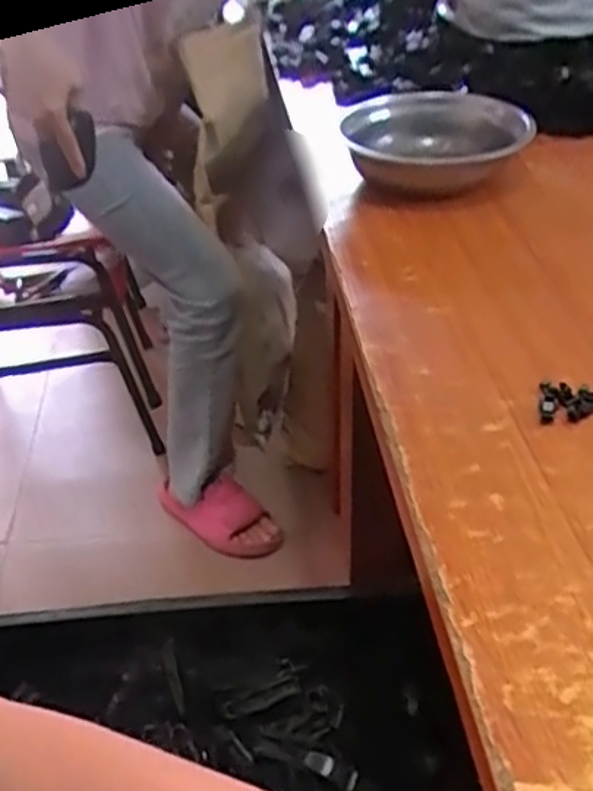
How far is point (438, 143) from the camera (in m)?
0.871
